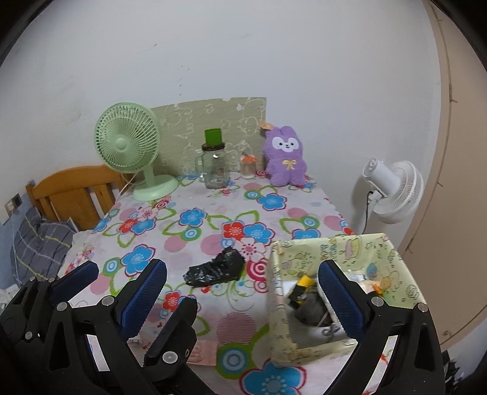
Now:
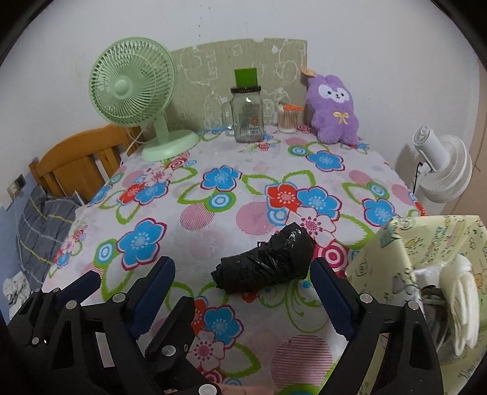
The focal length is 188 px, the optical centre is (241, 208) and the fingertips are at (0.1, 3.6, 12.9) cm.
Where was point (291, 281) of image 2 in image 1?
[231, 281]
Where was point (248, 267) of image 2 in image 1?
[204, 272]
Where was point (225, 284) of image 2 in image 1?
[191, 282]
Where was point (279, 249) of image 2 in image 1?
[221, 261]
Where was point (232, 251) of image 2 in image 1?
[196, 263]
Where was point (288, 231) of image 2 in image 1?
[225, 251]
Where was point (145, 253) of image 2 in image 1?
[141, 266]
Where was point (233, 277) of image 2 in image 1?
[195, 278]
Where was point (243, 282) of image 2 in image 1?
[201, 281]
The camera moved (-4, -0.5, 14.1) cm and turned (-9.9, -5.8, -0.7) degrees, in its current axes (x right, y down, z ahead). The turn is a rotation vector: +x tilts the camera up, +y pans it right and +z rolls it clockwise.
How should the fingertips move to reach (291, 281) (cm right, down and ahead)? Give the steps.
Match in image 1: (231, 281)
Lens distortion: too large to triangulate
Depth by eye: about 18.4 cm
Right of the camera: about 5.3 cm
Down from the camera: about 7.8 cm
From the fingertips = (right, down, depth) - fingertips = (5.3, 7.8, 18.4) - (0.1, 3.6, 12.9) = (5.2, 4.2, 5.5) cm
If I closed now, would that point be between the fingertips? no
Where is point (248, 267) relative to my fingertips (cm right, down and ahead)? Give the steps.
Match in image 1: (204, 272)
Lens distortion: too large to triangulate
Depth by eye: about 17.2 cm
Right of the camera: about 0.6 cm
Down from the camera: about 5.6 cm
From the fingertips = (right, down, depth) - fingertips = (0.6, 5.6, 17.2) - (0.1, 3.6, 12.9) = (0.5, 2.0, 4.3) cm
If I closed now, would that point be between the fingertips? no
